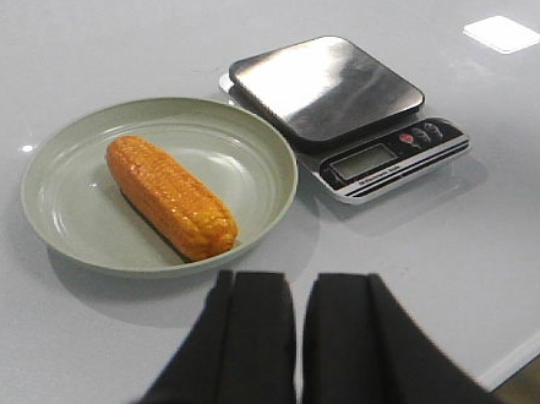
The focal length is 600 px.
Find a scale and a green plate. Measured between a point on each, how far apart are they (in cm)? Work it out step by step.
Scale: pixel (344, 110), depth ≈ 50.3 cm
Green plate: pixel (75, 207), depth ≈ 43.4 cm
Offset across the image ≈ 21.4 cm
Depth offset = 50.3 - 43.4 = 6.9 cm
Total distance = sqrt(offset across the image^2 + depth offset^2) = sqrt(21.4^2 + 6.9^2) = 22.5 cm
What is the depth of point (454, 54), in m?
0.674
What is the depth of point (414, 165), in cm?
47.5
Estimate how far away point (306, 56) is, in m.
0.567
